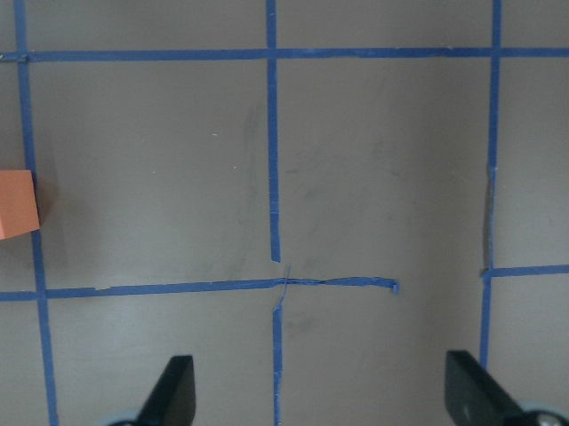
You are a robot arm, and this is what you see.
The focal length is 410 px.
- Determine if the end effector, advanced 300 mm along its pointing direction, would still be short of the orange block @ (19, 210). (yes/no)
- No.
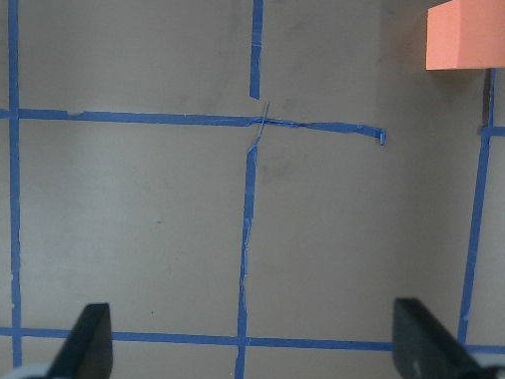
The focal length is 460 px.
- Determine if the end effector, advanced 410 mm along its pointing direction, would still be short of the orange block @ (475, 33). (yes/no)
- No.
